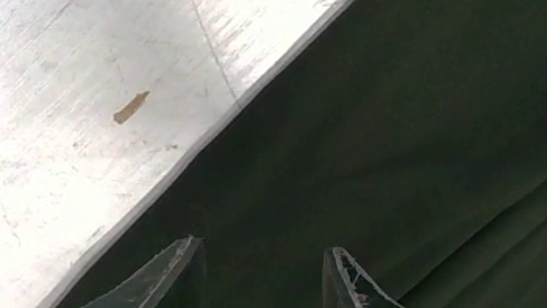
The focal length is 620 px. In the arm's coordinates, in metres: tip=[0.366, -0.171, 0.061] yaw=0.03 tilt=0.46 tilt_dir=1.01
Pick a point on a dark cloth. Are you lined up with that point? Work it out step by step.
Dark cloth: pixel (536, 42)
Spot straight below the gripper: (226, 172)
Error right in the image ≈ 0.099 m
Error up in the image ≈ 0.034 m
Image right, in the arm's axes = (cos(yaw), sin(yaw)) = (cos(0.03), sin(0.03)) = (1.000, 0.030)
Image up, in the arm's axes = (-sin(yaw), cos(yaw)) = (-0.030, 1.000)
Move = error right * image right + error up * image up = 0.099 * (1.000, 0.030) + 0.034 * (-0.030, 1.000) = (0.098, 0.037) m
New position = tip + move = (0.366, -0.171) + (0.098, 0.037) = (0.464, -0.134) m
Distance to move = sqrt(0.098^2 + 0.037^2) = 0.105 m
Lined up (within 0.02 m)? 0.105 >= 0.02, so no
